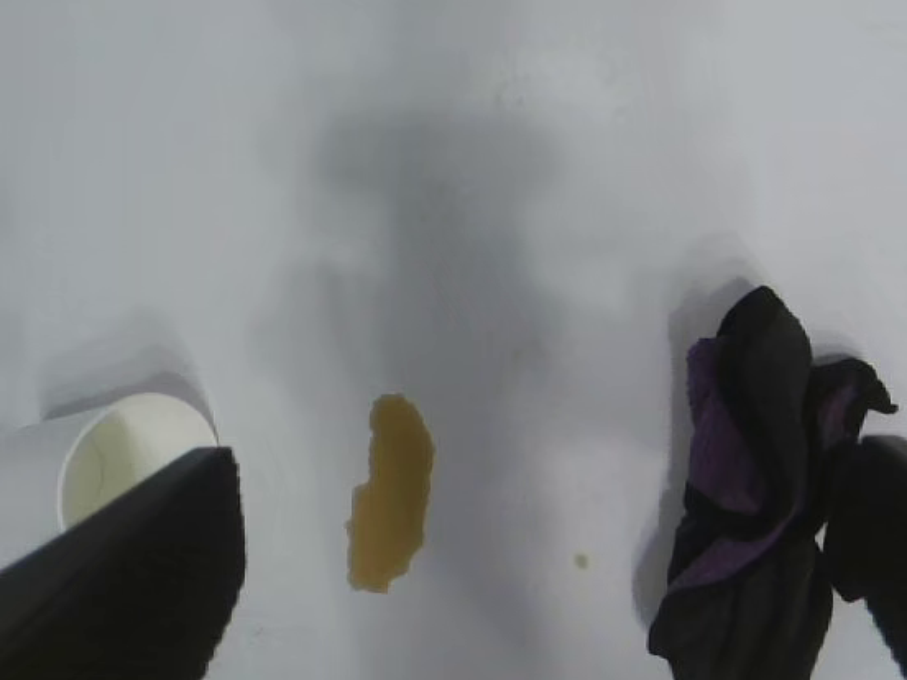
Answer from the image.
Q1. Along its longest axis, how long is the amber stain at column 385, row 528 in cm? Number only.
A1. 7.6

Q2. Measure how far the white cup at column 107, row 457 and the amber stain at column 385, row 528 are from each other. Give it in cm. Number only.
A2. 14.3

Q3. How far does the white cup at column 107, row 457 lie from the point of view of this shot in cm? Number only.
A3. 38.0

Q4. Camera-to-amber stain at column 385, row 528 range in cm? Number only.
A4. 33.0

